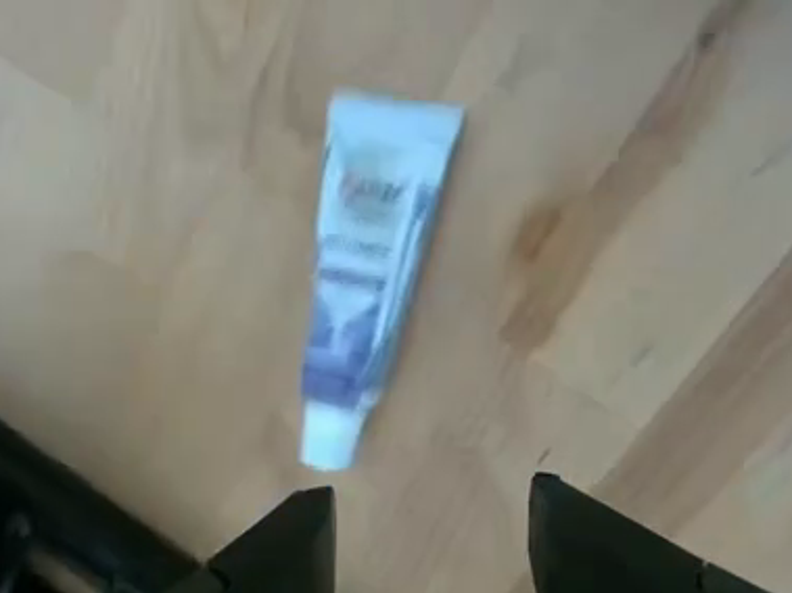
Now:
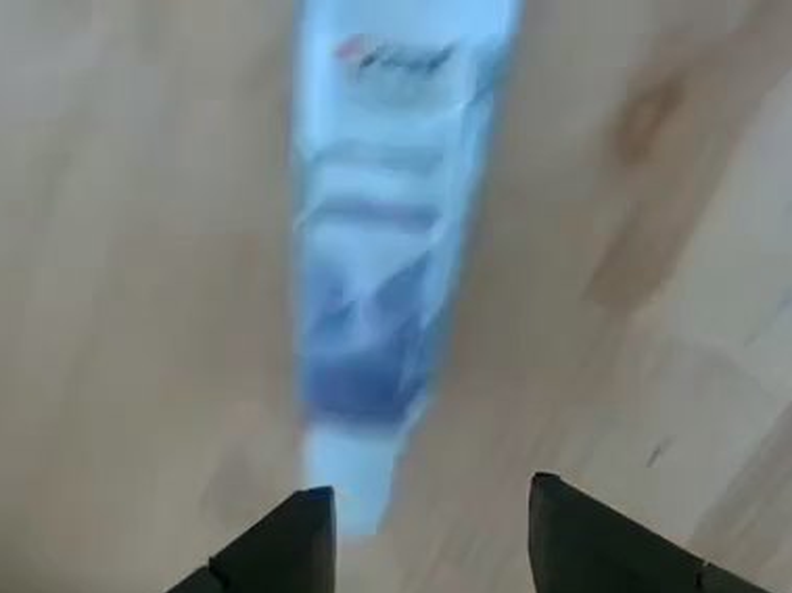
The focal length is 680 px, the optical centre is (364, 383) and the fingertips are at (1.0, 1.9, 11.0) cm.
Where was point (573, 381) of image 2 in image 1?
[489, 397]
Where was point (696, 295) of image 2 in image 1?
[573, 349]
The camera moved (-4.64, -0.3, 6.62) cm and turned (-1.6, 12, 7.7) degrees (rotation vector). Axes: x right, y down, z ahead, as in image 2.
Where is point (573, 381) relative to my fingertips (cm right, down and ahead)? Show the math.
Same point in image 1: (489, 397)
Lens distortion: small
Corrected for the turn = (489, 397) rotated by (1.6, -12, -7.7) degrees = (345, 371)
Disparity in x = 345 − 573 = -228 px
Pixels from centre = 345 − 364 = -19 px
Depth = (focal length × move right − pixels from centre × move ahead) / disparity = (680 × (-4.64) − (-19) × 6.62) / (-228) = (-3155.2 − (-125.78)) / (-228) = -3029.42 / (-228) = 13.3 cm
Right of the camera = (x − centre x) × depth / focal length = (573 − 364) × 13.3 / 680 = 4.1 cm
Down from the camera = (y − centre y) × depth / focal length = (381 − 383) × 13.3 / 680 = 0.0 cm
From the fingertips = (right, down, depth) − fingertips = (4.1, 0.0, 13.3) − (1.0, 1.9, 11.0) = (3.1, -1.9, 2.3) cm
Would closing now pinch that exact spot? no
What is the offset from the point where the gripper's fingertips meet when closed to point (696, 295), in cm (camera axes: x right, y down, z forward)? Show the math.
Same point in image 1: (573, 349)
Lens distortion: small
Corrected for the turn = (573, 349) rotated by (1.6, -12, -7.7) degrees = (418, 314)
Disparity in x = 418 − 696 = -278 px
Pixels from centre = 418 − 364 = 54 px
Depth = (focal length × move right − pixels from centre × move ahead) / disparity = (680 × (-4.64) − 54 × 6.62) / (-278) = (-3155.2 − 357.48) / (-278) = -3512.68 / (-278) = 12.6 cm
Right of the camera = (x − centre x) × depth / focal length = (696 − 364) × 12.6 / 680 = 6.2 cm
Down from the camera = (y − centre y) × depth / focal length = (295 − 383) × 12.6 / 680 = -1.6 cm
From the fingertips = (right, down, depth) − fingertips = (6.2, -1.6, 12.6) − (1.0, 1.9, 11.0) = (5.2, -3.5, 1.6) cm
Would closing now pinch that exact spot? no
